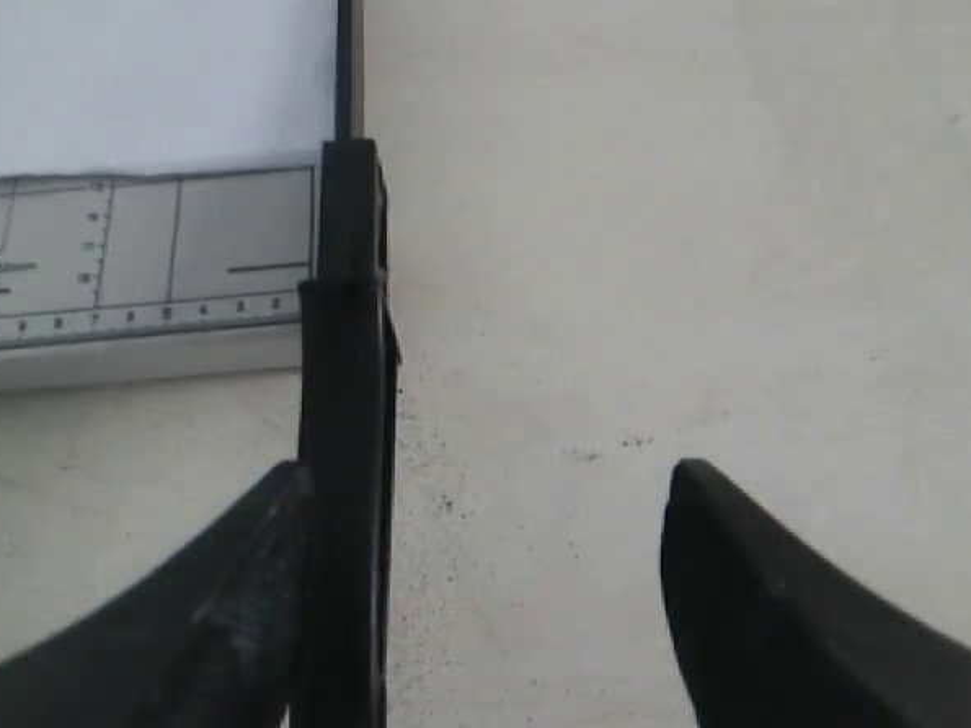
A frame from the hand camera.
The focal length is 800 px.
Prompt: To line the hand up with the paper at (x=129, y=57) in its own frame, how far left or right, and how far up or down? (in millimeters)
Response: 117mm to the left, 55mm up

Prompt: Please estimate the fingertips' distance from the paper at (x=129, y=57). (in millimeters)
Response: roughly 218mm

